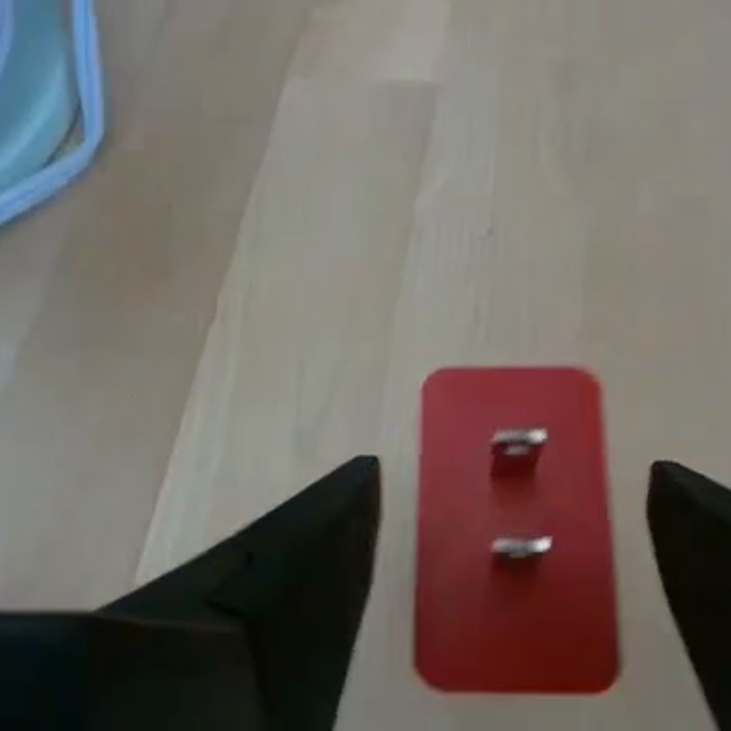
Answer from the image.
Give the straight-line distance between the red block @ (518, 533) and the tool tip. Measure in millimeters.
23 millimetres
